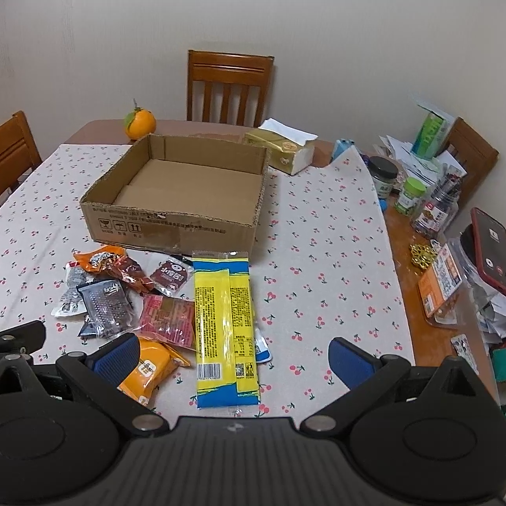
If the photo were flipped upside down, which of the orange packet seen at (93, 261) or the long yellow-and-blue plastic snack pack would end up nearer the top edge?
The long yellow-and-blue plastic snack pack.
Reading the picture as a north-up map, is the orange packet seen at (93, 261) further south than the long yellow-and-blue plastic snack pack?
No.
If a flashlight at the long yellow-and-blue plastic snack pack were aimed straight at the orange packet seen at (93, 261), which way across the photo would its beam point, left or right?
Left.
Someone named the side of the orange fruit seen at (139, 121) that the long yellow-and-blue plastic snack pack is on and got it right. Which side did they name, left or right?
Right.
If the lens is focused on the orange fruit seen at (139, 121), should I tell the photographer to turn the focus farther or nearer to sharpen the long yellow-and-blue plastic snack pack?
Nearer.
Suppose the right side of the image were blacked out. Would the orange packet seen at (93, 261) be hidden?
No.
